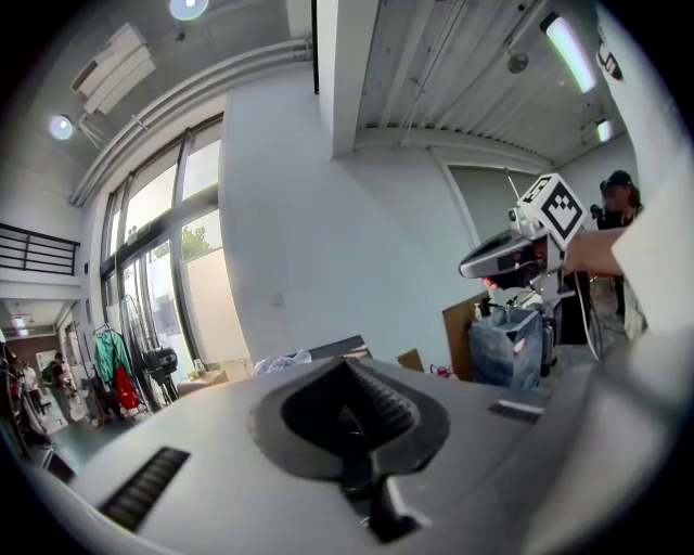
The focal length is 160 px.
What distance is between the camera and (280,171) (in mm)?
1308

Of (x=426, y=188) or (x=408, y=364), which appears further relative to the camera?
(x=426, y=188)

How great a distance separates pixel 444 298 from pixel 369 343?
778 mm

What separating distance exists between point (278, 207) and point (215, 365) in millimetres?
1914

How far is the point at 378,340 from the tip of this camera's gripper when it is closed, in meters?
1.292

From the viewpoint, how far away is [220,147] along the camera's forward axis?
1287 mm

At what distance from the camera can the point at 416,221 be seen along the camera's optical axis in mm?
1360

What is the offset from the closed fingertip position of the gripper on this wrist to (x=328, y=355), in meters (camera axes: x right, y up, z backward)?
(-0.099, -0.367, -0.716)

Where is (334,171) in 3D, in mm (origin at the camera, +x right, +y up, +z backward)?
(-95, 963, -1339)

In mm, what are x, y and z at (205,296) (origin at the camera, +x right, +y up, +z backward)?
(-1586, -222, -1521)

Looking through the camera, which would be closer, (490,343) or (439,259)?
(490,343)

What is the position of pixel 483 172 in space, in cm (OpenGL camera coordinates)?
(187.8, 142.1, -159.7)

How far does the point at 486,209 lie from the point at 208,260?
3.348 meters

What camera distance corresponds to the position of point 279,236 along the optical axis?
4.189ft

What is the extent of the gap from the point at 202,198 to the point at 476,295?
3223 mm

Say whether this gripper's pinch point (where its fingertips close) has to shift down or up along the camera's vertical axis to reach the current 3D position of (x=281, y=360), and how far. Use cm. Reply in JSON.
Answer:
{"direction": "down", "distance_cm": 33.3}

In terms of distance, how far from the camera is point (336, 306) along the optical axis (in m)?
1.276

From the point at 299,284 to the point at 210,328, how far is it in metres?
1.300

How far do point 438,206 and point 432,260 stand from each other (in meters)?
0.560

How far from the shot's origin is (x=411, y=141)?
4.298 feet

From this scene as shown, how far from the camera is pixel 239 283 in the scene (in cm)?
123.4

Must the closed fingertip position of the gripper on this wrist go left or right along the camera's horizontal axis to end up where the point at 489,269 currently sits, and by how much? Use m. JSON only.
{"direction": "right", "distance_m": 0.189}

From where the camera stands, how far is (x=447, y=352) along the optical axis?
1304mm

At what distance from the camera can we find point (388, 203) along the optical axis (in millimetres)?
1352
